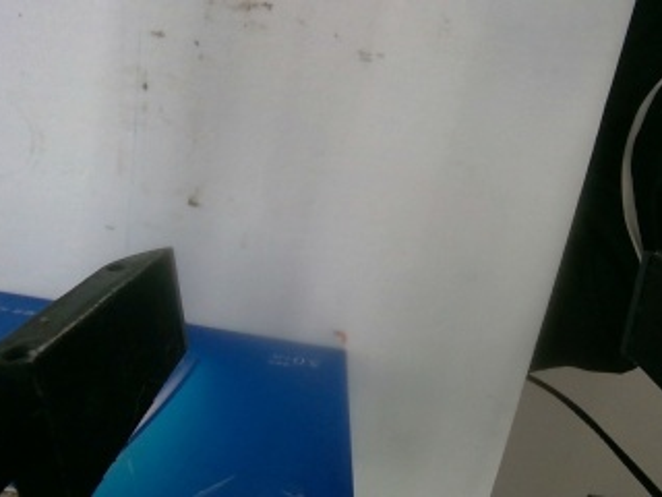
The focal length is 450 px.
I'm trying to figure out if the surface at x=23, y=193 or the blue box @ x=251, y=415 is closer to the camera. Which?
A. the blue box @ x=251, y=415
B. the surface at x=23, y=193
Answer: A.
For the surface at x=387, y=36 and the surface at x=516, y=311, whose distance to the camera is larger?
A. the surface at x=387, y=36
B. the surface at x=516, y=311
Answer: B.
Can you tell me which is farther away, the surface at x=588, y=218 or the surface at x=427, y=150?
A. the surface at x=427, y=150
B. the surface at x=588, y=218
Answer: B.
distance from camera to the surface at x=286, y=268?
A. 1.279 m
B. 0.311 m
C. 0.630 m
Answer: B.
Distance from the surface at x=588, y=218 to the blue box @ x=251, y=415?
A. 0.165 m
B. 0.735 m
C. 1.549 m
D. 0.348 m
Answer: D.
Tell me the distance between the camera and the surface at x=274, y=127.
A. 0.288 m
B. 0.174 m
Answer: A.
